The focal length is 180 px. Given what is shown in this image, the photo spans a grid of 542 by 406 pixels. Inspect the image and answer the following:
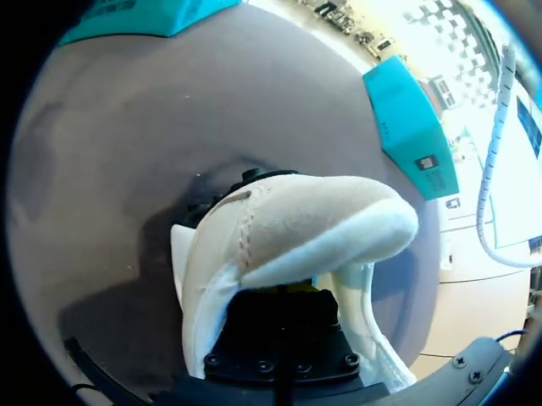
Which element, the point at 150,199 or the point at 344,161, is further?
the point at 344,161

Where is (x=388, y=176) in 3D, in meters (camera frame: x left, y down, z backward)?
(-0.201, -0.060, -0.295)

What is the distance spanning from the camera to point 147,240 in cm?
9.4

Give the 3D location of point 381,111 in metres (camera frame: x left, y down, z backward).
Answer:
(-0.224, -0.220, -0.317)

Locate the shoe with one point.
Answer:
(288,224)

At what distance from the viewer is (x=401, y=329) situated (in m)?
0.269

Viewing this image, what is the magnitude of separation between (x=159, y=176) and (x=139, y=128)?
49 mm

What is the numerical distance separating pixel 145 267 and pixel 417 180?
1.786 ft

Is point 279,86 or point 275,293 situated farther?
point 279,86

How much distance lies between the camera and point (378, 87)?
32.6 centimetres

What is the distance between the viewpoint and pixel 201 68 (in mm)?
131

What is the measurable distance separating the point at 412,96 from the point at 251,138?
1.156ft

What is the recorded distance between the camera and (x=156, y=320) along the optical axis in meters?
0.083

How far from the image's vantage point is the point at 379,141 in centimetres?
30.8

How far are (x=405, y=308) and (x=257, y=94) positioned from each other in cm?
47.0

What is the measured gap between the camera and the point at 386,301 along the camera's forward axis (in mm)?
232

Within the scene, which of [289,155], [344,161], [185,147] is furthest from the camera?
[344,161]

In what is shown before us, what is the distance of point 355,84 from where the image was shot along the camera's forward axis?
326mm
